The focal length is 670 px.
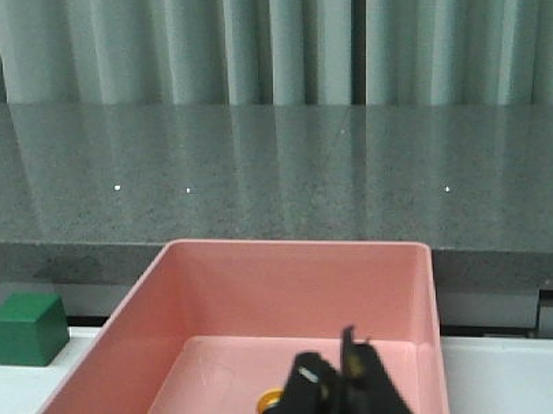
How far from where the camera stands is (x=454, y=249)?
605 mm

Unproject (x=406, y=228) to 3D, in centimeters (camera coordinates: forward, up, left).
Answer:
(65.6, -2.2, -12.8)

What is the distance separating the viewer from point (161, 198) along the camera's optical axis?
771 millimetres

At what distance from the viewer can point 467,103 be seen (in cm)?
118.8

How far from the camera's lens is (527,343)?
0.617 meters

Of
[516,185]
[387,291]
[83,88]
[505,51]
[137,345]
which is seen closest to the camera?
[137,345]

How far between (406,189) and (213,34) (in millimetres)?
629

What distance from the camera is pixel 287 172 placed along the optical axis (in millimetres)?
840

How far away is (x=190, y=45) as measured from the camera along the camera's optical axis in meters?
1.234

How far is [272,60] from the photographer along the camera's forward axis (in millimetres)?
1233

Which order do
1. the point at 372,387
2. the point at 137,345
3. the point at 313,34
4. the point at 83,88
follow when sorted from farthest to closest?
the point at 83,88 > the point at 313,34 > the point at 137,345 > the point at 372,387

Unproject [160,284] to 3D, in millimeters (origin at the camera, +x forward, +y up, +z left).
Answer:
(590, -67, 100)

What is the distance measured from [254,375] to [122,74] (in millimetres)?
831

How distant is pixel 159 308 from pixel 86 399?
141 mm

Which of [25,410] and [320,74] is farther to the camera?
[320,74]

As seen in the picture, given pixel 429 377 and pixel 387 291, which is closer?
pixel 429 377

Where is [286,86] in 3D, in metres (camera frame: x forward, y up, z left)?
(1.235, 0.220, -0.018)

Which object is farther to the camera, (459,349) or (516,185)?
(516,185)

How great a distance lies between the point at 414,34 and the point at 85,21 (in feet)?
1.943

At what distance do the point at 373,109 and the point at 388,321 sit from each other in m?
0.612

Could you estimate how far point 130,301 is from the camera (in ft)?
1.740

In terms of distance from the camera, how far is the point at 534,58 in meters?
1.148

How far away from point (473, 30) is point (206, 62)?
0.482 metres
